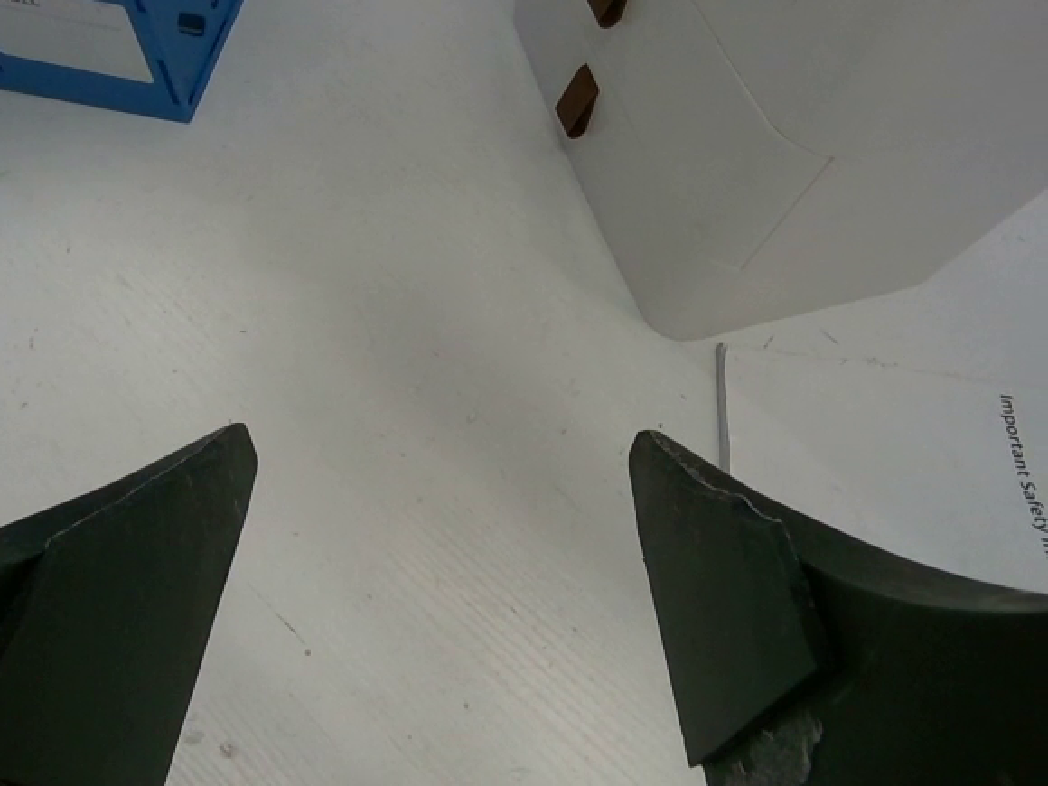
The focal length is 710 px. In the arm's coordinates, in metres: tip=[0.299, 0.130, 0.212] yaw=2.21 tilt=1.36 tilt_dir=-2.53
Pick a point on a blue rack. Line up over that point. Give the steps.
Blue rack: at (105, 15)
Going straight down, the gripper lands at: (416, 595)
Gap right in the picture ≈ -0.169 m
Gap up in the picture ≈ 0.265 m
Picture right, in the arm's axes = (cos(yaw), sin(yaw)) = (cos(2.21), sin(2.21)) = (-0.597, 0.803)
Picture up, in the arm's axes = (-sin(yaw), cos(yaw)) = (-0.803, -0.597)
Move = gap right × picture right + gap up × picture up = -0.169 × (-0.597, 0.803) + 0.265 × (-0.803, -0.597) = (-0.112, -0.294) m
Target = tip + move = (0.299, 0.130) + (-0.112, -0.294) = (0.187, -0.164) m
Length of the move = √((-0.112)² + (-0.294)²) = 0.315 m
Lined up already (within 0.02 m)? 0.315 ≥ 0.02, so no
